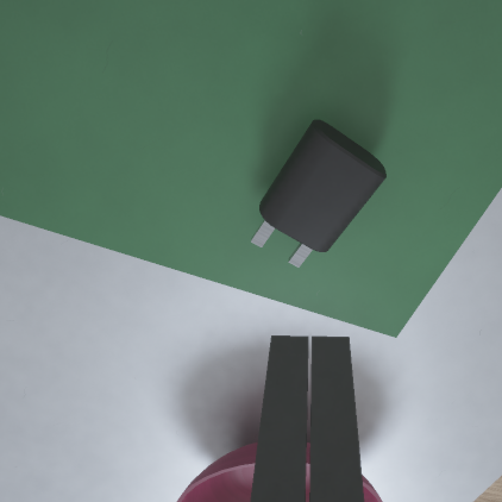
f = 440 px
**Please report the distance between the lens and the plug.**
about 0.190 m

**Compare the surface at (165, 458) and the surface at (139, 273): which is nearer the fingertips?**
the surface at (139, 273)

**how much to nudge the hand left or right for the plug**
right: 0.003 m

